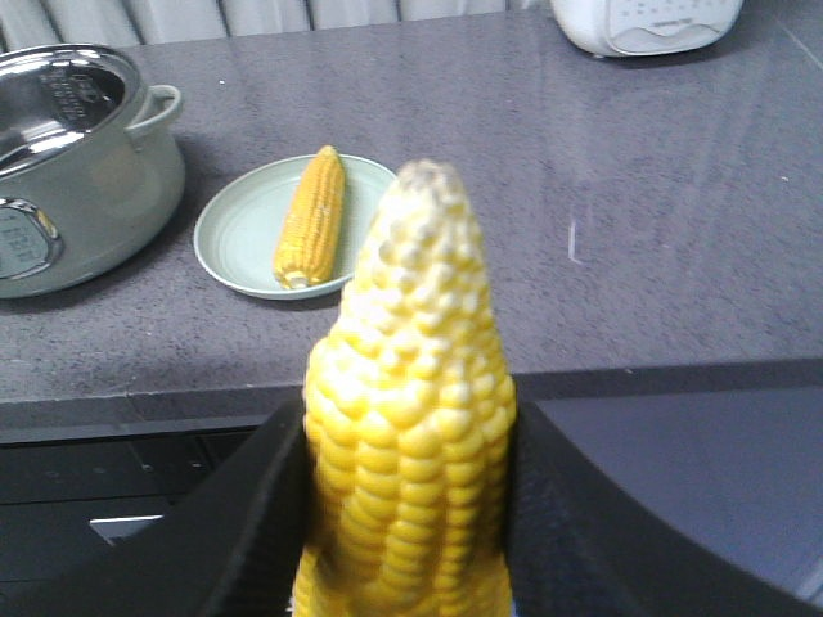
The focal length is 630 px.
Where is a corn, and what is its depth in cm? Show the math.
Position in the image: (409, 386)
Opposite edges: (305, 387), (513, 391)
Span in pixels = sqrt((513 - 305)^2 + (391 - 387)^2) = 208 px
Actual span: about 3.6 cm
Distance = focal length * actual span / span in pixels = 630 * 3.6 / 208 = 10.9 cm
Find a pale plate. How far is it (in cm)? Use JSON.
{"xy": [238, 225], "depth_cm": 61.1}
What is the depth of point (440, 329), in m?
0.101
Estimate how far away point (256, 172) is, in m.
0.635
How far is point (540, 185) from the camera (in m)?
0.616
